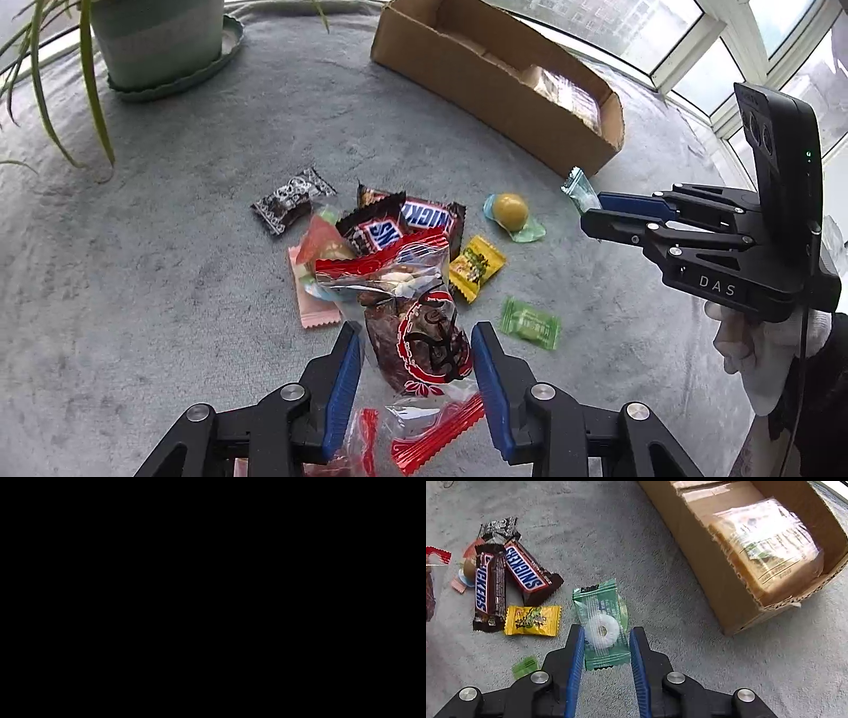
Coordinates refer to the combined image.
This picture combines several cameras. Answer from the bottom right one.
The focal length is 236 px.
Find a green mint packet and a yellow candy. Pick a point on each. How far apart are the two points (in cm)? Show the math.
Green mint packet: pixel (602, 628), depth ≈ 12.2 cm
Yellow candy: pixel (532, 620), depth ≈ 18.6 cm
Offset across the image ≈ 6.0 cm
Depth offset = 18.6 - 12.2 = 6.4 cm
Total distance = sqrt(offset across the image^2 + depth offset^2) = sqrt(6.0^2 + 6.4^2) = 8.8 cm
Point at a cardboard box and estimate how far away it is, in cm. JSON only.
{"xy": [683, 531], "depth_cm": 18.8}
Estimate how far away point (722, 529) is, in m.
0.18
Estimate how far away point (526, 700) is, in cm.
6.5
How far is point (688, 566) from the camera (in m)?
0.21
